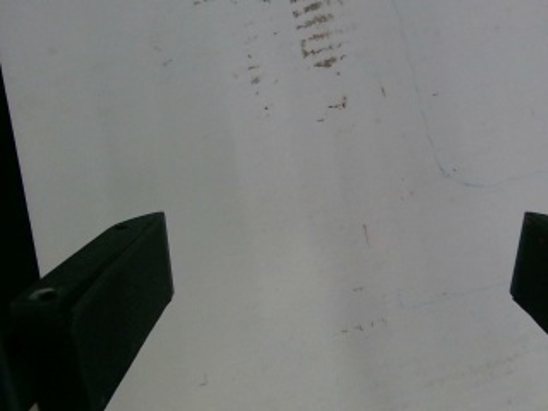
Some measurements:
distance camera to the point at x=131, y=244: 8.2 centimeters.
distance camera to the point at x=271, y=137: 27.6 centimeters.
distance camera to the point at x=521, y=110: 26.0 centimeters.
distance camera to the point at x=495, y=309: 25.4 centimeters.
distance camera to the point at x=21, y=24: 29.8 centimeters.
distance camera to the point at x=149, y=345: 27.4 centimeters.
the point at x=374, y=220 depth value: 26.5 centimeters.
